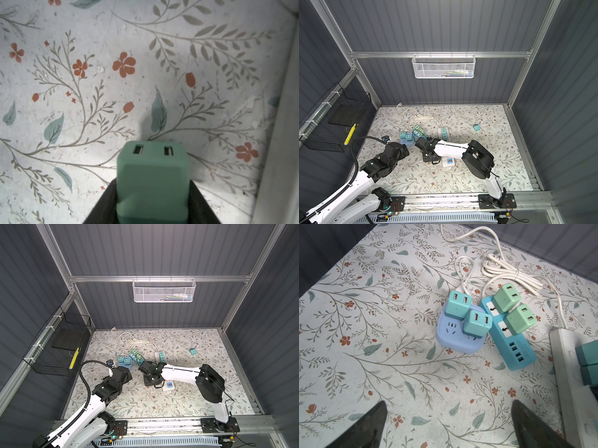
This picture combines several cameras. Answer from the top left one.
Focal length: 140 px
the spot at (x=102, y=179) depth beyond the spot at (x=257, y=217):
3.0 cm
the spot at (x=19, y=97) z distance from camera:
12.7 cm
depth reading for the teal plug near (x=152, y=187):
7.6 cm
